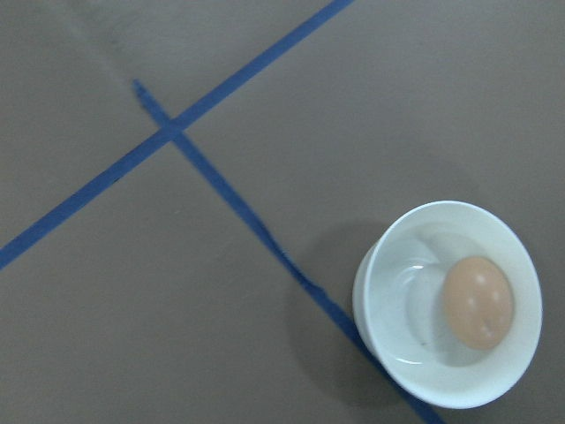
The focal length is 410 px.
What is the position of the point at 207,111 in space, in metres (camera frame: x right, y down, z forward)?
(-0.052, -0.071, 0.284)

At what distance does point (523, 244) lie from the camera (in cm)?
32.3

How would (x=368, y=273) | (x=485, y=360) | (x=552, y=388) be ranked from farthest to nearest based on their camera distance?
(x=552, y=388) > (x=485, y=360) > (x=368, y=273)

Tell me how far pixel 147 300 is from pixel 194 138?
0.361ft

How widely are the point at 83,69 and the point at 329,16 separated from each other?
0.187 m

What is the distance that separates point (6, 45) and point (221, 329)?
22.9 centimetres

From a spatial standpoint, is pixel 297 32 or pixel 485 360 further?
pixel 297 32

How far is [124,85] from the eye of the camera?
0.276 m

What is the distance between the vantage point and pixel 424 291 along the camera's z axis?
29.1cm

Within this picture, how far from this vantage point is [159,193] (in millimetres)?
265

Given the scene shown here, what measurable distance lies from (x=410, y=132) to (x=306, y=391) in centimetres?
20.5

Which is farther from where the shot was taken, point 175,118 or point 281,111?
point 281,111

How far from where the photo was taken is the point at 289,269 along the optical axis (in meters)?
0.275

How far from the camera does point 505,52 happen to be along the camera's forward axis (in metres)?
0.358

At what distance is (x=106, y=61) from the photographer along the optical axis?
0.907ft

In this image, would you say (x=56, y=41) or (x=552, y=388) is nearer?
(x=56, y=41)

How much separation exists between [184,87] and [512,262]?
25.2 cm

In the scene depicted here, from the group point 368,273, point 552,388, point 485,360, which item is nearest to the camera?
point 368,273

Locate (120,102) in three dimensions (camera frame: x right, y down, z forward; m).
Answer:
(-0.108, -0.074, 0.272)

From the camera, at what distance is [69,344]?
233mm

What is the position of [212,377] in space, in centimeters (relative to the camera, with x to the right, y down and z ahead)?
(-4.3, 9.9, 25.0)

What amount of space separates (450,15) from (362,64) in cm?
10.3

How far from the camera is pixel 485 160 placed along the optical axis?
0.331 meters
